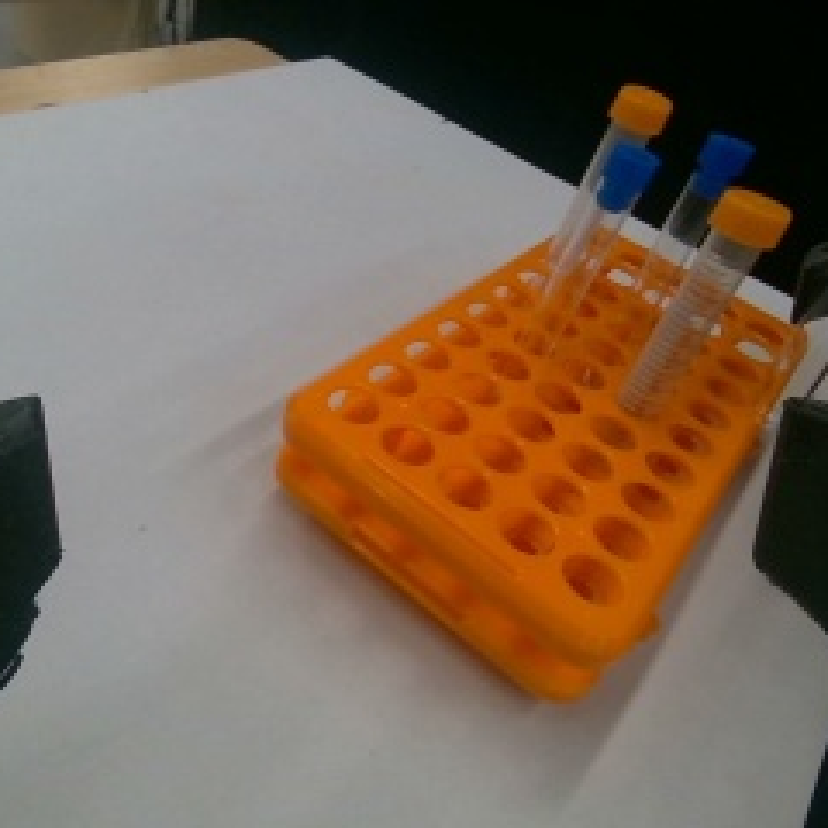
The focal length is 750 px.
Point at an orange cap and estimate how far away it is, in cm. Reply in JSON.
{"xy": [750, 215], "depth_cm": 22.7}
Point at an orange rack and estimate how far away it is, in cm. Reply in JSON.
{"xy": [522, 501], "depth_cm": 22.9}
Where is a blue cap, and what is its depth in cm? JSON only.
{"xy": [629, 167], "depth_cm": 24.8}
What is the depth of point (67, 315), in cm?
32.1
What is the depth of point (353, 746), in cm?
21.3
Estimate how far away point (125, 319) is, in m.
0.328
